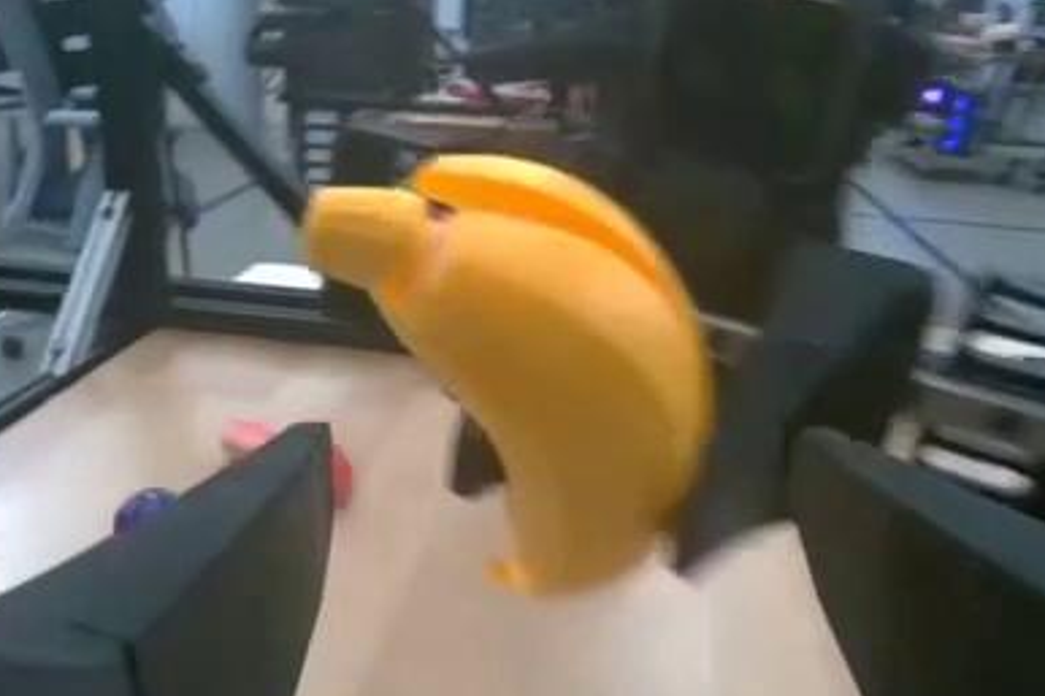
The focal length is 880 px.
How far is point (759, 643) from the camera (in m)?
0.40
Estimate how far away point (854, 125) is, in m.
0.20
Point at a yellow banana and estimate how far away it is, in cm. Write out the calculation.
Pixel: (526, 291)
Edge pixels: (454, 391), (668, 263)
Size in the image = √((668 − 454)² + (391 − 263)²) = 249 px
True size ≈ 3.7 cm
Distance = focal length × true size ÷ size in the image = 880 × 3.7 ÷ 249 = 13.1 cm
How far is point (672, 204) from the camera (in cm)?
21.4
